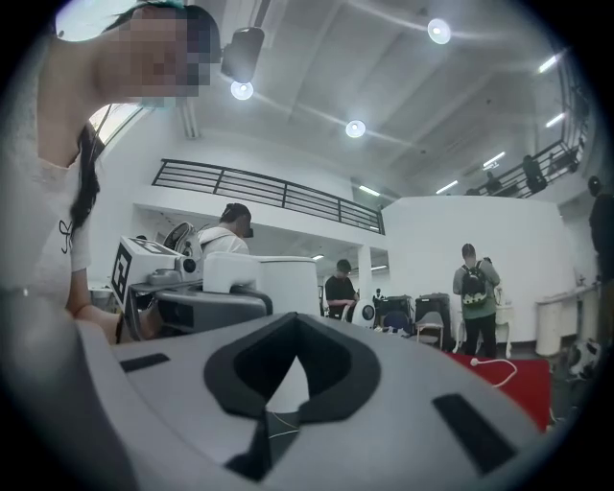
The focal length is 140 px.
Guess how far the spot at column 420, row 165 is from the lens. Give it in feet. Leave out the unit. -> 14.6
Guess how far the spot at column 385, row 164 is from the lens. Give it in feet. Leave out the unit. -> 15.8
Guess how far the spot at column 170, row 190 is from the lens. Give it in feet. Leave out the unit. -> 7.3
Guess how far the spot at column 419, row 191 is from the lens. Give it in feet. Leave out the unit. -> 18.7
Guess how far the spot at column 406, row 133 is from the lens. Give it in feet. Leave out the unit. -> 11.5
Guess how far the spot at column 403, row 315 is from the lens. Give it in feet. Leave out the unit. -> 6.6
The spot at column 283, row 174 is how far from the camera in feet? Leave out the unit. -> 11.2
